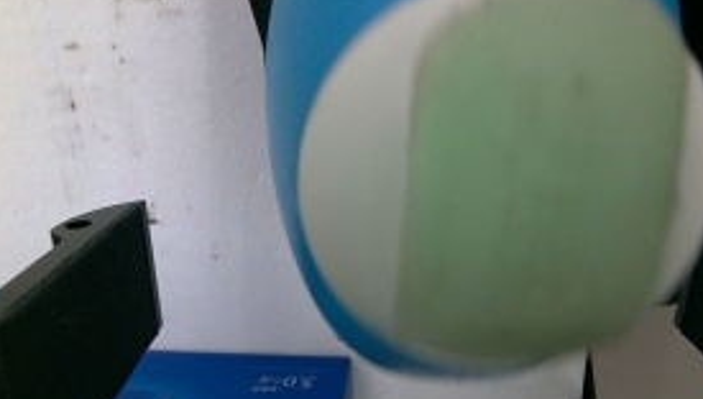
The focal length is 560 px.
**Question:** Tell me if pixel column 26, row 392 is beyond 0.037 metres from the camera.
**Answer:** yes

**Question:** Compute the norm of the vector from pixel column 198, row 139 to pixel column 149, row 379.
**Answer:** Pixel column 198, row 139 and pixel column 149, row 379 sit about 0.140 metres from each other.

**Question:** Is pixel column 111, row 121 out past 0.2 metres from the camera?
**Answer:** yes

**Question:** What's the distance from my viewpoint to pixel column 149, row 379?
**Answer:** The camera is separated from pixel column 149, row 379 by 0.318 metres.

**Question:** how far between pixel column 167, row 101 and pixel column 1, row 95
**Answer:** The distance from pixel column 167, row 101 to pixel column 1, row 95 is 0.094 metres.

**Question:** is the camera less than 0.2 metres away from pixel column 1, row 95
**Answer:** no

